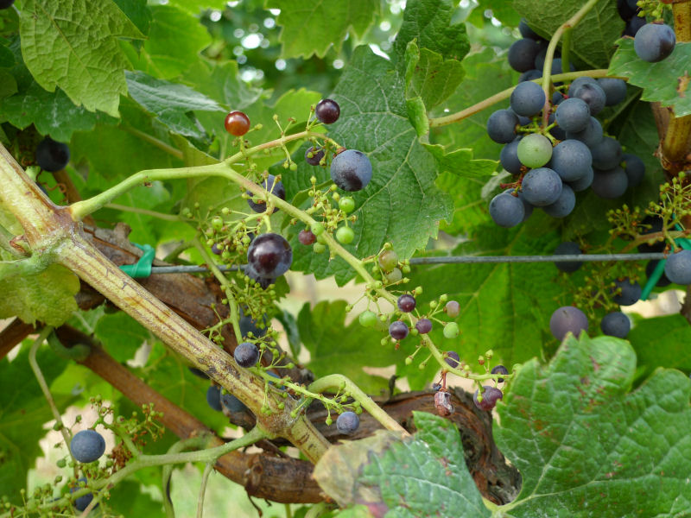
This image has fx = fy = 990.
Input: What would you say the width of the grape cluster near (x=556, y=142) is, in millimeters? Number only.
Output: 74
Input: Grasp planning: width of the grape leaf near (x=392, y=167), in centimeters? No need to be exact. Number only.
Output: 8
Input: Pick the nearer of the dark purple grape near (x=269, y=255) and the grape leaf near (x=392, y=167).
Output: dark purple grape
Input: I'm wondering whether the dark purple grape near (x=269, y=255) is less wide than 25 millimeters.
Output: yep
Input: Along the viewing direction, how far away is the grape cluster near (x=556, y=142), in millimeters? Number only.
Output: 363
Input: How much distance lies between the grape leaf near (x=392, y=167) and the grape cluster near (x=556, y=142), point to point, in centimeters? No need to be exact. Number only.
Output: 7
